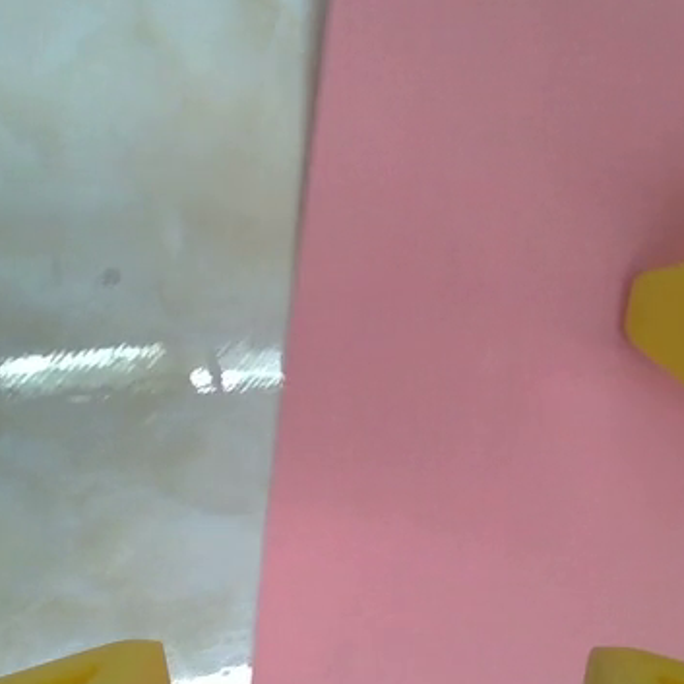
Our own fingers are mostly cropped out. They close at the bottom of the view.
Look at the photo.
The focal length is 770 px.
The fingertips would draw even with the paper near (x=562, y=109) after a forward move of 120 millimeters.
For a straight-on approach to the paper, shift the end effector 43 millimeters to the right and 55 millimeters up.
